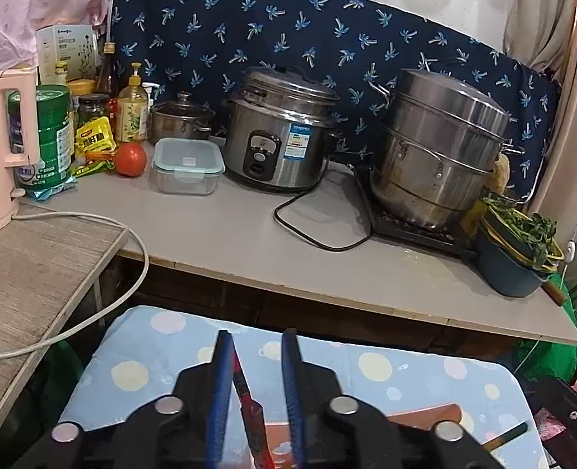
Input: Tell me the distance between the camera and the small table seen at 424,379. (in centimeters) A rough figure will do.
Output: 46 cm
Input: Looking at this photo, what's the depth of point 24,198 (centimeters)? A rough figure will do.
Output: 53 cm
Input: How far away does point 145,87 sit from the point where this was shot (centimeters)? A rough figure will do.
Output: 87 cm
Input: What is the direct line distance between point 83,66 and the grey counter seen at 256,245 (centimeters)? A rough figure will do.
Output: 75 cm
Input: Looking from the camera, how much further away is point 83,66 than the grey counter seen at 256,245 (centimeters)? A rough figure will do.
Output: 18 cm
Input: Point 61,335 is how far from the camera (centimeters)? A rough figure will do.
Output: 30 cm
